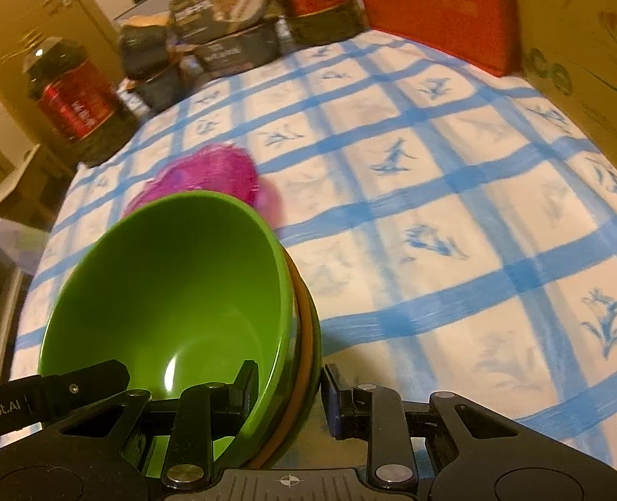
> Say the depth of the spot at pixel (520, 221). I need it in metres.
0.277 metres
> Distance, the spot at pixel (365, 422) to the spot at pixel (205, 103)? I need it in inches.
25.3 inches
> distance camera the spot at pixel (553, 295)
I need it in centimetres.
23.2 centimetres
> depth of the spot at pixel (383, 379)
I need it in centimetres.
23.6 centimetres
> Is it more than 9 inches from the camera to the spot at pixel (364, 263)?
yes
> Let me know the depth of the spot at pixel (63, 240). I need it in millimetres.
516 millimetres
